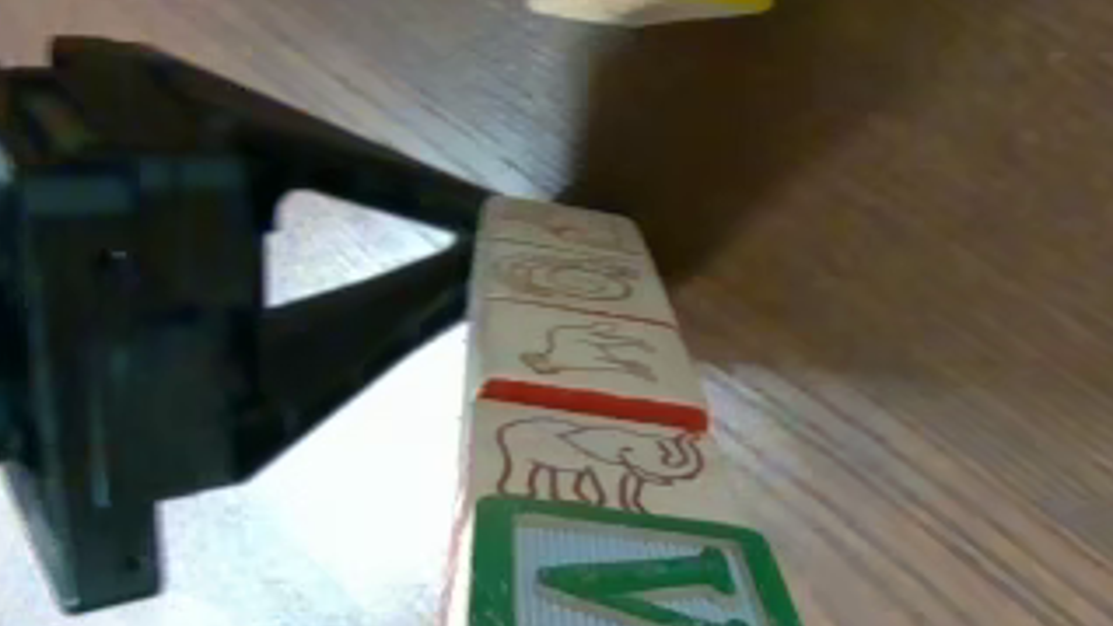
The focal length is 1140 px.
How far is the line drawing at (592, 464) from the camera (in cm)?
12.4
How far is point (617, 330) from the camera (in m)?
0.165
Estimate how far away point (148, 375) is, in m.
0.151
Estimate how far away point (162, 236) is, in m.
0.144
